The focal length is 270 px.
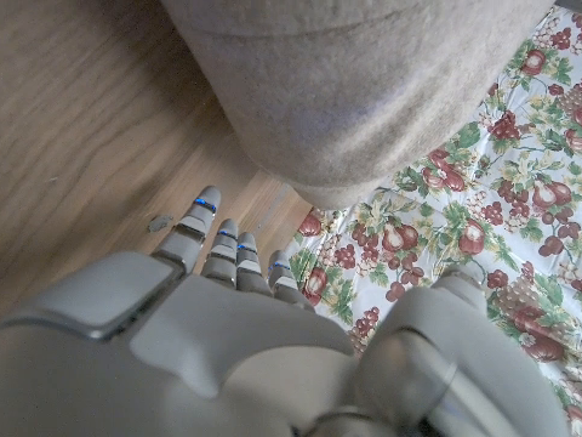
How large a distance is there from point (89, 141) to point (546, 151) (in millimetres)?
993

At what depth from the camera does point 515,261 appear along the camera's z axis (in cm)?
62.6

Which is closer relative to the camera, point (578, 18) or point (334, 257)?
point (334, 257)

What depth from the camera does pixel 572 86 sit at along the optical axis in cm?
75.7

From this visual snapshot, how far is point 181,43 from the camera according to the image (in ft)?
0.554

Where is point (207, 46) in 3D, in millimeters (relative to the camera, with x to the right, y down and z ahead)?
(-34, -65, 114)

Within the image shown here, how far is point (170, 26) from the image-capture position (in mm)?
159

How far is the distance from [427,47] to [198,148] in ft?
0.592

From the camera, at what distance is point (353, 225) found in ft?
2.372

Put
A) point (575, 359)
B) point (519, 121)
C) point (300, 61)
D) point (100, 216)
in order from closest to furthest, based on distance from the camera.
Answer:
point (300, 61)
point (100, 216)
point (575, 359)
point (519, 121)

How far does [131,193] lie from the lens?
0.194m

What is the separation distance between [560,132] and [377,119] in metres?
0.940

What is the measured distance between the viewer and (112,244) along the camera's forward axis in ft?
0.662

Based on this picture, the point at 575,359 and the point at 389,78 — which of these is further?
the point at 575,359

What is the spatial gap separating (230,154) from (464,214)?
0.646 metres

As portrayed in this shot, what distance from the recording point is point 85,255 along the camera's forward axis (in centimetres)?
18.6

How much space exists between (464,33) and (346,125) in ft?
0.187

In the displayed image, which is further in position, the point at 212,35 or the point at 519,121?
the point at 519,121

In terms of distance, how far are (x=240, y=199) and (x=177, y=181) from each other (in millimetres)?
118

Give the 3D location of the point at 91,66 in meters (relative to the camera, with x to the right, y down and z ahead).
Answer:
(-0.096, -0.067, 0.136)

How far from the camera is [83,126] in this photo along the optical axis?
0.146m

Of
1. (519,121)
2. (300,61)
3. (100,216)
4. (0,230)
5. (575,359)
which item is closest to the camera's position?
(300,61)

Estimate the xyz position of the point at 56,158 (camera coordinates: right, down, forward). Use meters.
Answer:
(-0.118, -0.028, 0.143)
